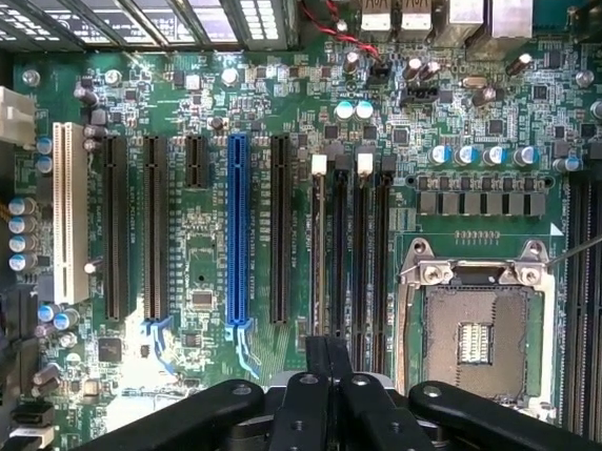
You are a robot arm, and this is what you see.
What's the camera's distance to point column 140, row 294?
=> Its depth is about 206 millimeters.
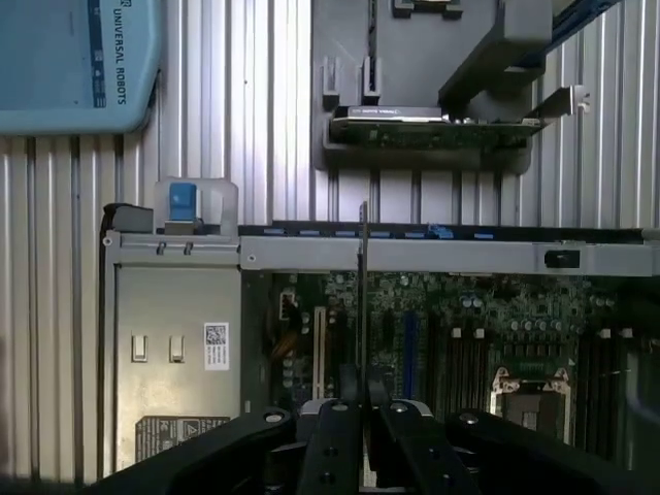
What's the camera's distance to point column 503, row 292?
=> Its depth is about 368 millimeters.
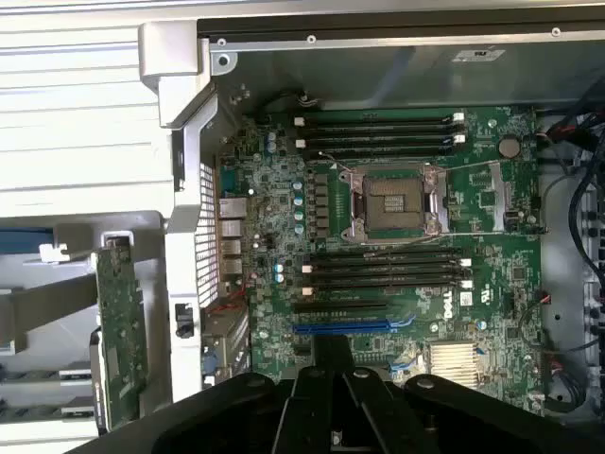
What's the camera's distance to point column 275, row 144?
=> Its depth is about 355 millimeters.
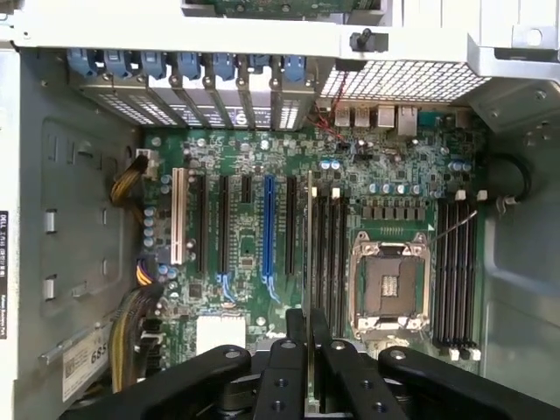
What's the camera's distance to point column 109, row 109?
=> Its depth is about 255 millimeters.
